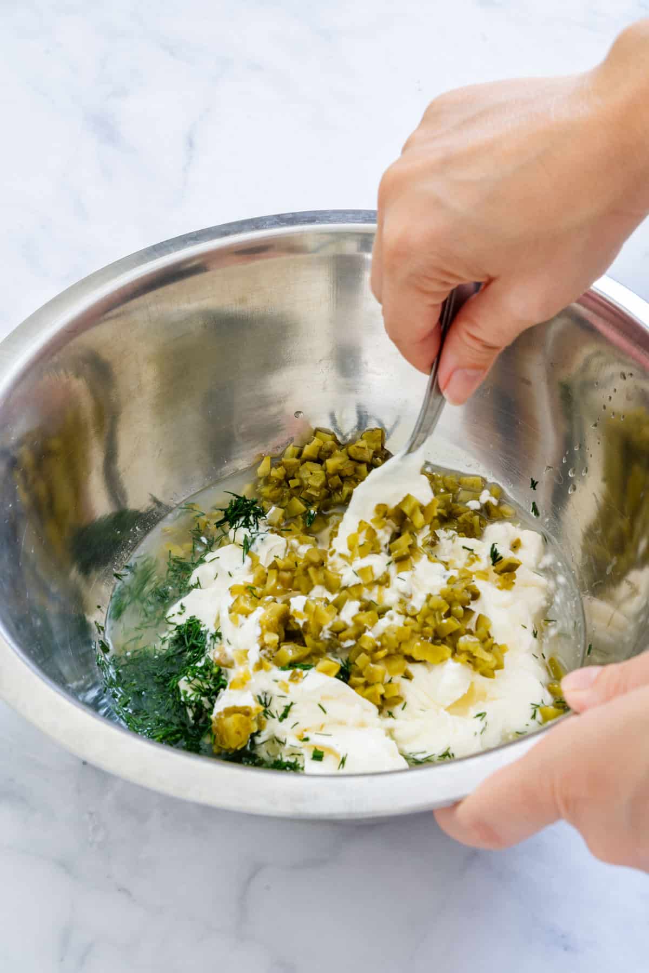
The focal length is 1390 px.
From the viewpoint of this photo, the metal spoon is 56.9 centimeters away.
